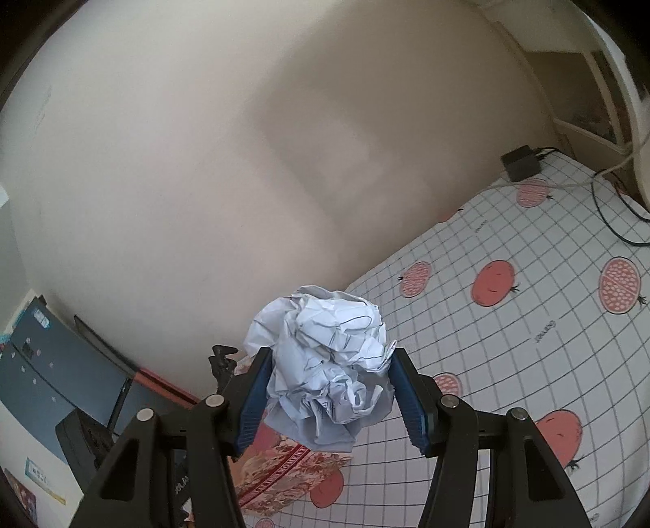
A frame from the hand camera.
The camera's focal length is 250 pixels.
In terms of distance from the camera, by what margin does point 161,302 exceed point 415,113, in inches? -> ~15.9 in
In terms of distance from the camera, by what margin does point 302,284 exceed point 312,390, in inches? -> ~21.8 in
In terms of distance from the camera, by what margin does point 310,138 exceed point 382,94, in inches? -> ~2.8 in
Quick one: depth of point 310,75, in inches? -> ~12.9 in
